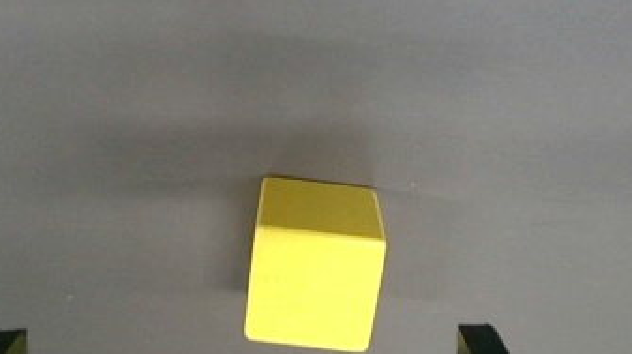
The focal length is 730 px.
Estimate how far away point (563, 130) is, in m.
0.304
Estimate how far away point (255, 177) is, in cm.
31.6
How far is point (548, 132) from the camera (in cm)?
30.4
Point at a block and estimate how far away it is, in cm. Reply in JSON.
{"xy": [317, 265], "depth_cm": 27.1}
